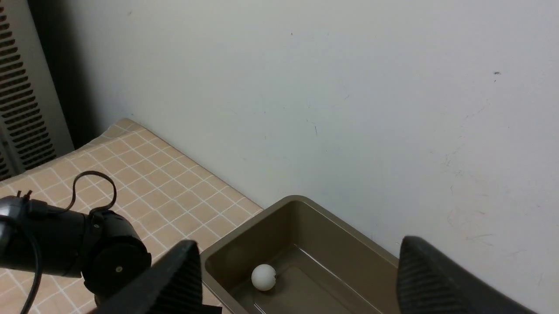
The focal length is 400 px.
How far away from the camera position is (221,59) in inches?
26.31

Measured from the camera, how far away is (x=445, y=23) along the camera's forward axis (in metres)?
0.41

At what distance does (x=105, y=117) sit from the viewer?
1.11 metres

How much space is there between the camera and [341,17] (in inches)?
18.96

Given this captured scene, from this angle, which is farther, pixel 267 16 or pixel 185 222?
pixel 185 222

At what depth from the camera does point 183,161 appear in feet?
2.87

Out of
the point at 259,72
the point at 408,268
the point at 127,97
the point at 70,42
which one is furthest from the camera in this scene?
the point at 70,42

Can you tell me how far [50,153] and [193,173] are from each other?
450mm

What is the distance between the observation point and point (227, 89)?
0.69 m

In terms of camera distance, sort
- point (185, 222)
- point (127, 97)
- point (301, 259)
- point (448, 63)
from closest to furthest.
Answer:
1. point (448, 63)
2. point (301, 259)
3. point (185, 222)
4. point (127, 97)

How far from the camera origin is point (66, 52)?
3.572ft

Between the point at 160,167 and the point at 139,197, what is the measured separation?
95mm

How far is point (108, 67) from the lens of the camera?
95.9 cm

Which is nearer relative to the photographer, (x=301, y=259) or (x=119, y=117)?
(x=301, y=259)

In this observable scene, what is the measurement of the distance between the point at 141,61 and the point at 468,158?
683mm

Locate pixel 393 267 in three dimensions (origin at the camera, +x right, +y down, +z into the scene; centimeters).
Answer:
(15.4, 15.1, 58.1)

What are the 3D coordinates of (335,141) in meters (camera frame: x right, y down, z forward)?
(0.069, -0.034, 0.578)

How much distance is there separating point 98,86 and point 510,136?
0.98 m

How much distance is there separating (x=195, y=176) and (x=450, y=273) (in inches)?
30.74

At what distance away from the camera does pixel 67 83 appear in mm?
1190

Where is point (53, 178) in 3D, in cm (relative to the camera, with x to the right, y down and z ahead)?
(-47.0, 2.8, 79.9)

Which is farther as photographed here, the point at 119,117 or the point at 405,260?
the point at 119,117

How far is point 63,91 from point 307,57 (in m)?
1.01
